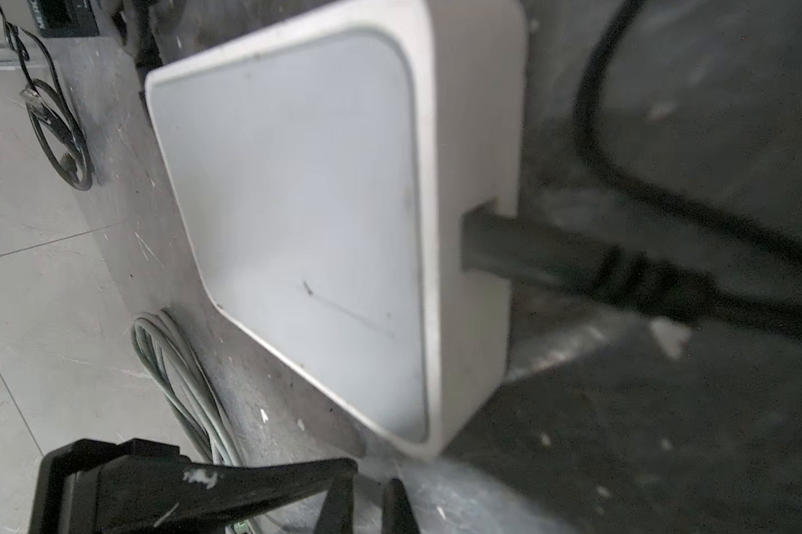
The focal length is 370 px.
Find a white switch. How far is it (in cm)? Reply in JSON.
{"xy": [300, 224], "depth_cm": 7.0}
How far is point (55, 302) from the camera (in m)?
0.605
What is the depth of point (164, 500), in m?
0.120
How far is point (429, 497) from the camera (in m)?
0.115
